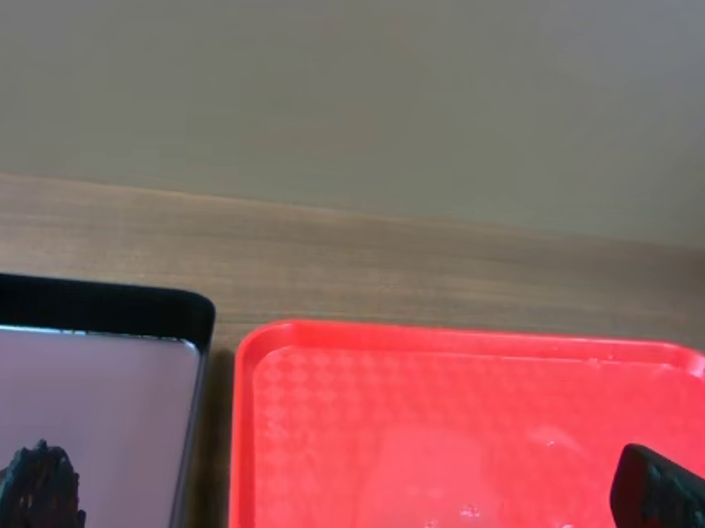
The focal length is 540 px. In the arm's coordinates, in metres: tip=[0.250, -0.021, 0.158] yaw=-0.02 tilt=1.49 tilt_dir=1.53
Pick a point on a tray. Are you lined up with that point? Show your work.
Tray: at (428, 440)
Going straight down, the gripper lands: below the image
Gap right in the image ≈ 0.082 m
Gap up in the image ≈ 0.173 m
Image right, in the arm's axes = (cos(yaw), sin(yaw)) = (cos(-0.02), sin(-0.02)) = (1.000, -0.020)
Image up, in the arm's axes = (-sin(yaw), cos(yaw)) = (0.020, 1.000)
Move = gap right × image right + gap up × image up = 0.082 × (1.000, -0.020) + 0.173 × (0.020, 1.000) = (0.085, 0.171) m
Goal = tip + move = (0.250, -0.021) + (0.085, 0.171) = (0.335, 0.150) m
Distance to move = √(0.085² + 0.171²) = 0.191 m
Lined up (within 0.02 m)? 0.191 ≥ 0.02, so no
